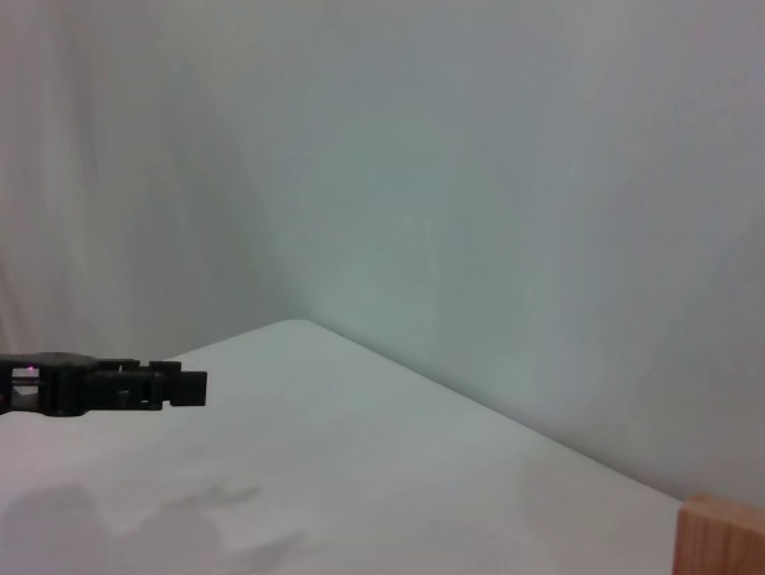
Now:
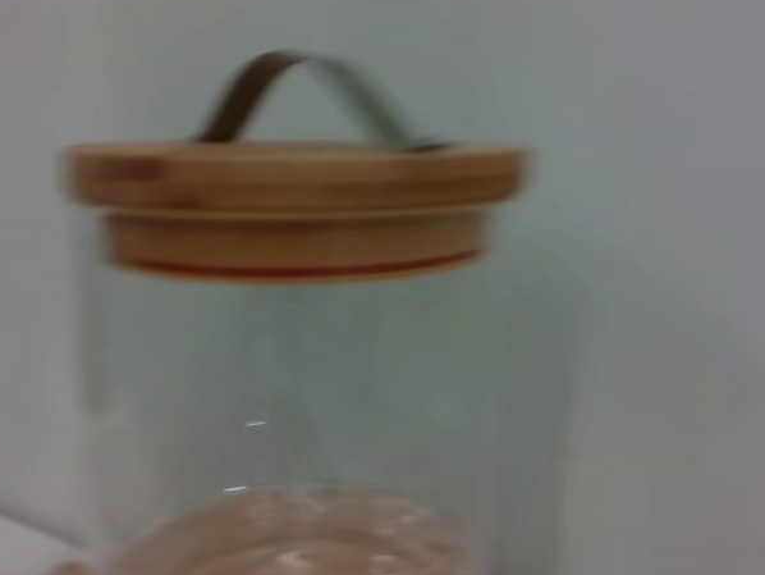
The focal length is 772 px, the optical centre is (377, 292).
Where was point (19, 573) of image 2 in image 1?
[499, 450]
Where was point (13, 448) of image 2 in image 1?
[486, 326]
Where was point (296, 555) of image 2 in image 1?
out of view
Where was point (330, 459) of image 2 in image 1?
out of view
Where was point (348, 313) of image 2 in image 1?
out of view
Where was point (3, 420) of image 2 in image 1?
[477, 297]
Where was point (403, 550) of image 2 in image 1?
out of view
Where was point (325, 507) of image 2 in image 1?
out of view
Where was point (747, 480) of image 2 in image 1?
out of view
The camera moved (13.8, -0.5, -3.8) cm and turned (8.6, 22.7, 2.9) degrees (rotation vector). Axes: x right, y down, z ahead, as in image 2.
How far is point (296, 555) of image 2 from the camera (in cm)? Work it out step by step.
In image 1: out of view, so can't triangulate
Depth by eye: about 32.9 cm
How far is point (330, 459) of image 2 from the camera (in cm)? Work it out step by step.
In image 1: out of view, so can't triangulate
Depth by eye: about 45.7 cm
